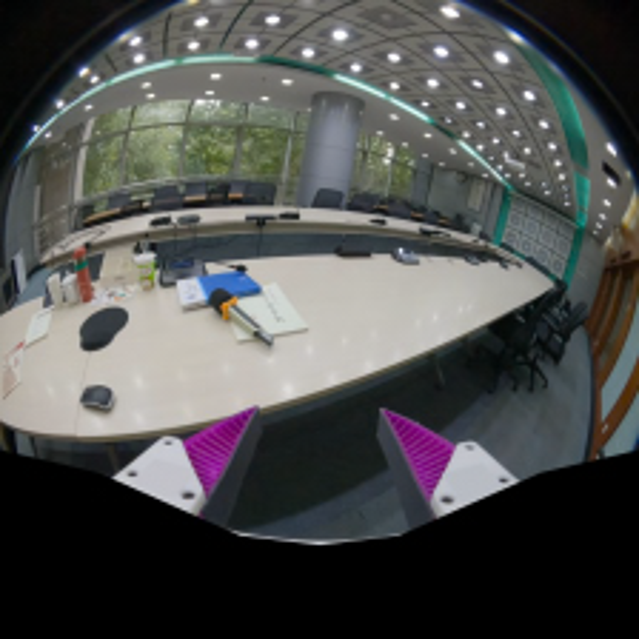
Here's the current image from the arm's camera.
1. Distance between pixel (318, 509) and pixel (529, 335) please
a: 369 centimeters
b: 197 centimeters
b
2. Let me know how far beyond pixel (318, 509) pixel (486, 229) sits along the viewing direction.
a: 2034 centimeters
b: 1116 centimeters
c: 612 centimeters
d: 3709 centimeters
c
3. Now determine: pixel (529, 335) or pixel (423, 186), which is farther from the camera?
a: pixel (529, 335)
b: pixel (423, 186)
b
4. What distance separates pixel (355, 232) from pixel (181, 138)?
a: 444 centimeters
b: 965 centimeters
a
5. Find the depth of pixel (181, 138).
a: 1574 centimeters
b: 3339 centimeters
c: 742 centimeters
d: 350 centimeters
d
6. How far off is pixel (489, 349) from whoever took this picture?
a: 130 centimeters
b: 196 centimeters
b
